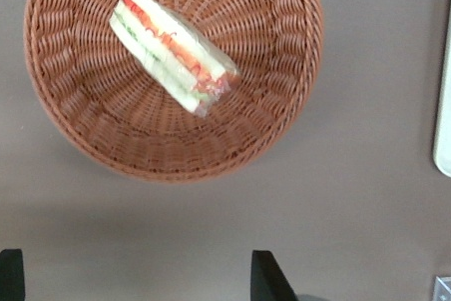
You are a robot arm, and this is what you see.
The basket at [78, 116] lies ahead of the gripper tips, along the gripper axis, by 27.3cm.
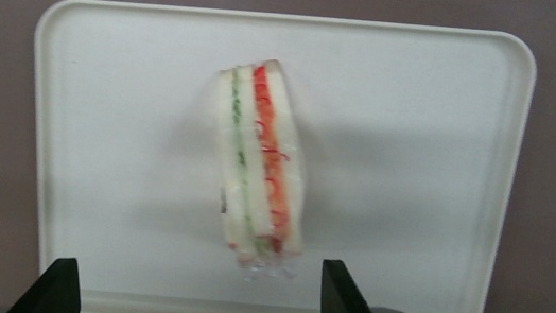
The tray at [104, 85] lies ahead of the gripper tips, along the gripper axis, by 18.1cm.
